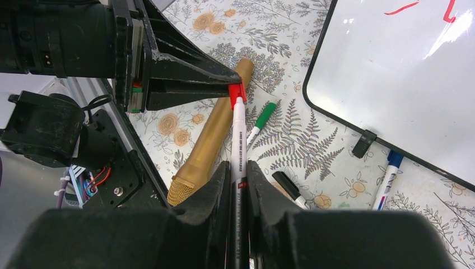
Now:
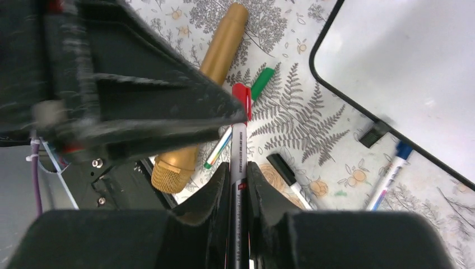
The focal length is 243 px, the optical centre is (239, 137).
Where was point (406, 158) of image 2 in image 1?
[398, 166]
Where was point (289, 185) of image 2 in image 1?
[293, 199]
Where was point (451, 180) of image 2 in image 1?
[445, 185]
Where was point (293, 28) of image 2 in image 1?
[290, 74]
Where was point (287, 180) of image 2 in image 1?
[291, 194]
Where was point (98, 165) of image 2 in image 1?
[119, 193]
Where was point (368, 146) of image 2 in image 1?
[360, 156]
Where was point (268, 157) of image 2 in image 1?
[273, 175]
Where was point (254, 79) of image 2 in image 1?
[259, 113]
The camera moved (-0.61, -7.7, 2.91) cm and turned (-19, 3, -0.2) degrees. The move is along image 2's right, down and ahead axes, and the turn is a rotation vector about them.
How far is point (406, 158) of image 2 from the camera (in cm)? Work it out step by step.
Match in image 1: (398, 166)
Lens distortion: small
With the camera's turn undone = (398, 166) rotated by (19, -3, 0.2) degrees = (383, 85)
Shift in y = 85 - 158 = -73 px
Pixels from centre = 85 - 137 = -52 px
Depth = (focal length × move down - pixels from centre × move ahead) / shift = (243 × (-7.7) - (-52) × 2.91) / (-73) = (-1871.1 - (-151.32)) / (-73) = -1719.78 / (-73) = 23.6 cm
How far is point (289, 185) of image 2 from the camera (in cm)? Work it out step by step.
Match in image 1: (293, 199)
Lens distortion: small
With the camera's turn undone = (293, 199) rotated by (19, -3, 0.2) degrees = (278, 117)
Shift in y = 117 - 185 = -68 px
Pixels from centre = 117 - 137 = -20 px
Depth = (focal length × move down - pixels from centre × move ahead) / shift = (243 × (-7.7) - (-20) × 2.91) / (-68) = (-1871.1 - (-58.2)) / (-68) = -1812.9 / (-68) = 26.7 cm
